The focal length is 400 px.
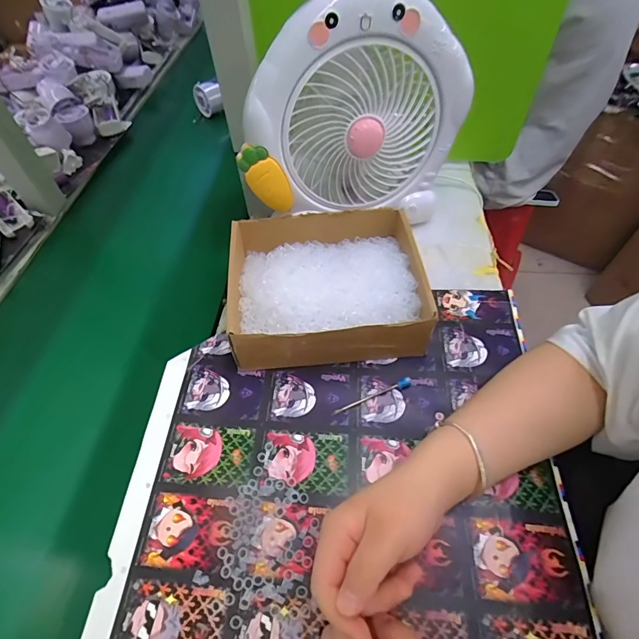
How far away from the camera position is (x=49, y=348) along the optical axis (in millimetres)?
650

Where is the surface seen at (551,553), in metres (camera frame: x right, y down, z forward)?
(0.188, 0.190, 0.332)

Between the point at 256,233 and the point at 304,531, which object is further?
the point at 256,233

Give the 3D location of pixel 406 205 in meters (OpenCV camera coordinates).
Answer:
(0.115, -0.151, 0.533)

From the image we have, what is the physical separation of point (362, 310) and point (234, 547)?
0.818 ft

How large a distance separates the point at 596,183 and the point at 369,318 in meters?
1.136

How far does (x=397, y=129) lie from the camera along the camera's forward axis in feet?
1.562

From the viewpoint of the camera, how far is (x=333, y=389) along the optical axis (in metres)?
0.424

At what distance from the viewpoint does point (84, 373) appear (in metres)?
0.686

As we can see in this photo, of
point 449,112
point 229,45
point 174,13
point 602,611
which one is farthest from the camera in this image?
point 174,13

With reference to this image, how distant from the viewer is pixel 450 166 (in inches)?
24.60

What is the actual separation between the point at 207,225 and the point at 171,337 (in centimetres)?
23.0

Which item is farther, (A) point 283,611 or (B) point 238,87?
(B) point 238,87

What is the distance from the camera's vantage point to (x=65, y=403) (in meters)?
0.669

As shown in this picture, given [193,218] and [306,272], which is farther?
[193,218]

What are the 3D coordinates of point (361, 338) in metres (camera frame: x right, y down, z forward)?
(0.041, 0.019, 0.400)

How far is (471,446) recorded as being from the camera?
32.3 cm

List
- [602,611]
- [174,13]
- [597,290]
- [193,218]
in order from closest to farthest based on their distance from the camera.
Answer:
[602,611] → [193,218] → [174,13] → [597,290]

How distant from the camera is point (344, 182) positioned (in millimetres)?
502

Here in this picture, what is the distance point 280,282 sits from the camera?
444 mm

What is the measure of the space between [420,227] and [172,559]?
1.539 ft

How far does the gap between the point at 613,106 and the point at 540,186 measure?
18.08 inches

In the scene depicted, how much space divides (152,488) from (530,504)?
1.100ft
